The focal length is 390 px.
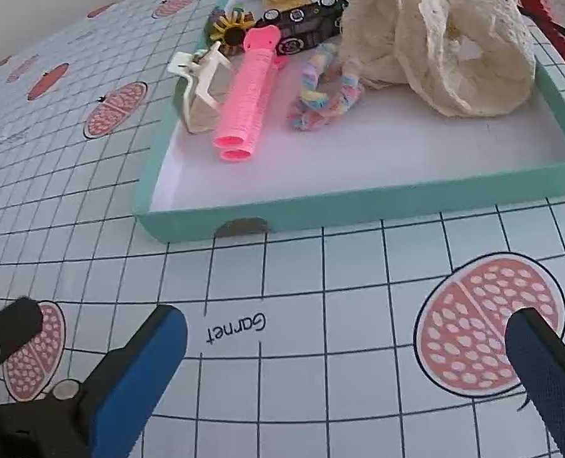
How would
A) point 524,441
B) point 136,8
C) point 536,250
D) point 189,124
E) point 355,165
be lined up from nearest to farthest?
point 524,441
point 536,250
point 355,165
point 189,124
point 136,8

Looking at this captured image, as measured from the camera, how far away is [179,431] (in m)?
0.16

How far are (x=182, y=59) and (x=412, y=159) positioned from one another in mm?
162

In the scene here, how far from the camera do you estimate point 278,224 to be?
19.2 centimetres

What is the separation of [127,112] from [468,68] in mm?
270

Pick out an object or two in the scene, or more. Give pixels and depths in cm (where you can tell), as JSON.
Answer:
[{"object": "pink roller", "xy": [246, 93], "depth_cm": 22.5}, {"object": "black toy car", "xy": [305, 24], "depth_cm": 25.5}, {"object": "teal tray", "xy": [368, 202], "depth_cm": 17.2}, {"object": "pastel braided hair tie", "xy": [327, 93]}]

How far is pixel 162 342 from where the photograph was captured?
0.10m

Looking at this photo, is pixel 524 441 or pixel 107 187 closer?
pixel 524 441

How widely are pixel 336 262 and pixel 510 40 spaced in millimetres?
150

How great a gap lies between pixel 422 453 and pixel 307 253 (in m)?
0.11

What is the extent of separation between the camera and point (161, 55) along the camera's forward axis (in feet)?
1.14

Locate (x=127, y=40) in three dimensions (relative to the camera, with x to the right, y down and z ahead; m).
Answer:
(-0.198, -0.221, 0.405)

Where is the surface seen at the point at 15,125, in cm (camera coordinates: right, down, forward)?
(-33.7, -11.5, 38.2)

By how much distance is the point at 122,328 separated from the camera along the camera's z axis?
0.19 meters

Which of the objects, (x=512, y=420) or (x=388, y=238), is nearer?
(x=512, y=420)

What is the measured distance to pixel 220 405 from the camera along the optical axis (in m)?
0.16

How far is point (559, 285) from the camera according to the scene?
0.14 metres

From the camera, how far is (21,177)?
31.0cm
